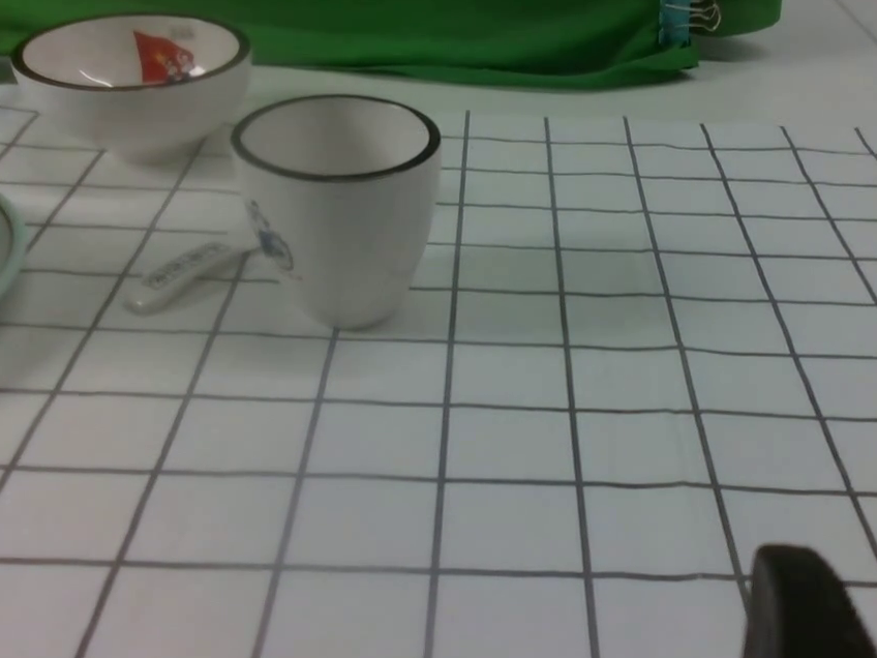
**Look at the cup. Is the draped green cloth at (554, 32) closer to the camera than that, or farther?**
farther

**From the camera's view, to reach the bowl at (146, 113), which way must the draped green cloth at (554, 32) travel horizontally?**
left

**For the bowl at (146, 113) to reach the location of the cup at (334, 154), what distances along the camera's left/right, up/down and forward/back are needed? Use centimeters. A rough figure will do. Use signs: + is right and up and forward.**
[11, -3, -6]

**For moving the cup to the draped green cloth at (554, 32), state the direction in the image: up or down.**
up

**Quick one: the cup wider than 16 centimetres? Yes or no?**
no

